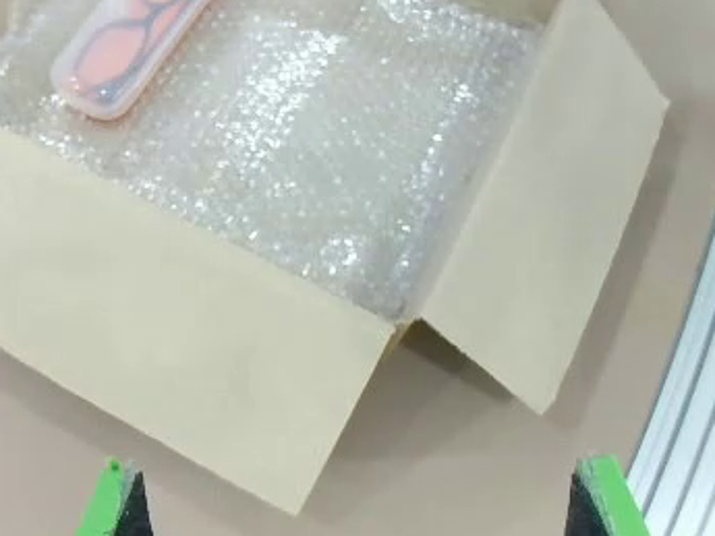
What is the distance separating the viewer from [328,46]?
51.5 cm

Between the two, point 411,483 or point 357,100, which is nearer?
point 411,483

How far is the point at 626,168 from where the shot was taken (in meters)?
0.457

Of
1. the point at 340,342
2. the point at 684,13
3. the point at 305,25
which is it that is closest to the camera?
the point at 340,342

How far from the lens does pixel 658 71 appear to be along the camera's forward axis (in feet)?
1.770

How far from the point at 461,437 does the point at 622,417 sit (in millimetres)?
110

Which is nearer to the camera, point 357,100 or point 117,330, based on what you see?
point 117,330

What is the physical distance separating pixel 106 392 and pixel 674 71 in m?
0.472

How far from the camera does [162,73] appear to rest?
501 mm

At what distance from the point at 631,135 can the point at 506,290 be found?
154mm

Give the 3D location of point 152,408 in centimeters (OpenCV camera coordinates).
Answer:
(-11.5, 8.0, 40.8)

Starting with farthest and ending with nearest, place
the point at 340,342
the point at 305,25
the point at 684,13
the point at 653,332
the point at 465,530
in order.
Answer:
the point at 684,13, the point at 305,25, the point at 653,332, the point at 465,530, the point at 340,342

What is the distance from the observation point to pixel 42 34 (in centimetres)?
49.5

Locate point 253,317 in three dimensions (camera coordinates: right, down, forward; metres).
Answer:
(-0.053, 0.025, 0.379)

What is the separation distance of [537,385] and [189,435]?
19.9 centimetres

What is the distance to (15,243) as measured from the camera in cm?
39.9

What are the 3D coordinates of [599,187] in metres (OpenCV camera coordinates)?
(0.148, -0.049, 0.440)

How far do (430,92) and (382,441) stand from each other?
23.7 cm

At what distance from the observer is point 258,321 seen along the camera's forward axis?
379 mm

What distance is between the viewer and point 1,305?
0.413m

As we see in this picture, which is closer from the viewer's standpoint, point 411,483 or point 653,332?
point 411,483

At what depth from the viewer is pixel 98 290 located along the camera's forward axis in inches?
15.54

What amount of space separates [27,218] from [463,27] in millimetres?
320
